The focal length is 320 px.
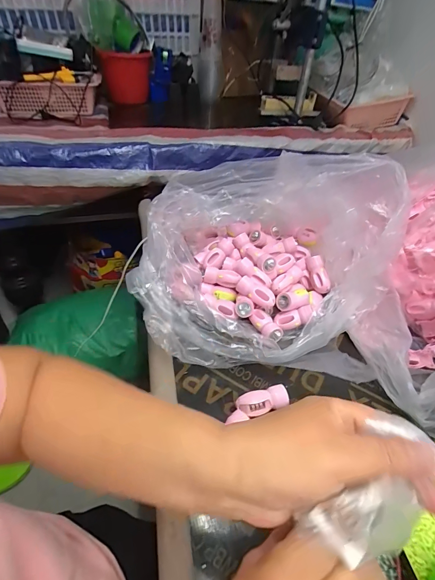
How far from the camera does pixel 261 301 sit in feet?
1.708

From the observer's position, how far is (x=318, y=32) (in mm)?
891

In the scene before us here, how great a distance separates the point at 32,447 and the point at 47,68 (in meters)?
1.214

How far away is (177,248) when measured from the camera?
0.530m

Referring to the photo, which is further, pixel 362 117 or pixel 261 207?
pixel 362 117

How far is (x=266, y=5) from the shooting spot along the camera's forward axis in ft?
3.606

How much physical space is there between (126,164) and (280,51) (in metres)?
0.839

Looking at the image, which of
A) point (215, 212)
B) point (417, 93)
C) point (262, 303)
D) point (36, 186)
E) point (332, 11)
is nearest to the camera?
point (262, 303)

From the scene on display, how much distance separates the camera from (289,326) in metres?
0.525

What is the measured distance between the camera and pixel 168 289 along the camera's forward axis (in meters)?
0.474

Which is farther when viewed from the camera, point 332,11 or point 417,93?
point 417,93

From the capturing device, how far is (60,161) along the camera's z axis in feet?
2.542

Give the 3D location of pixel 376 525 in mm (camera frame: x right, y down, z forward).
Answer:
(92, 136, 186)

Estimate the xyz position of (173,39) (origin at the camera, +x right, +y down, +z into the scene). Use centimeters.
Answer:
(-17.4, -98.2, 125.9)

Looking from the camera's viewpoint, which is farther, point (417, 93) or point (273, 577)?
point (417, 93)

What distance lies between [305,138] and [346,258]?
2.084 ft

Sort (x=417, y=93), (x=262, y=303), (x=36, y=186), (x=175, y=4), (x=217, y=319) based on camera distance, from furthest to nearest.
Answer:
(x=175, y=4) > (x=417, y=93) > (x=36, y=186) > (x=262, y=303) > (x=217, y=319)

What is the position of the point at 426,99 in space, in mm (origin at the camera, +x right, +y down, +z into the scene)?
(691, -631, 1063)

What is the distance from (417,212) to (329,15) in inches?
29.09

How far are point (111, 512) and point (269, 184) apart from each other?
577 millimetres

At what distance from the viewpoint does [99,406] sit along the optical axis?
0.260 metres

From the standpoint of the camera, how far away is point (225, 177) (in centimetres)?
56.2

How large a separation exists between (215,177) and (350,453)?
18.93 inches
